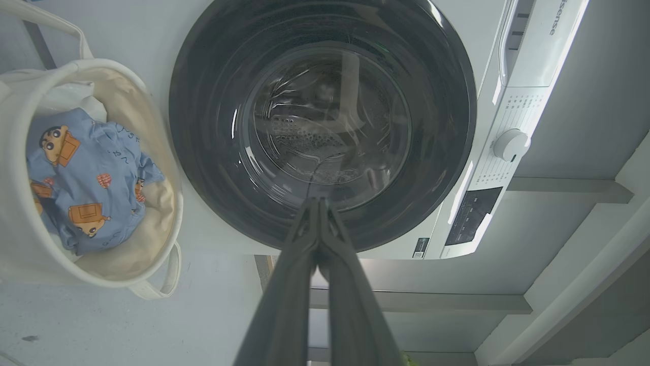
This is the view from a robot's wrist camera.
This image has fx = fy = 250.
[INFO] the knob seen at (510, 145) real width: 5.9 cm
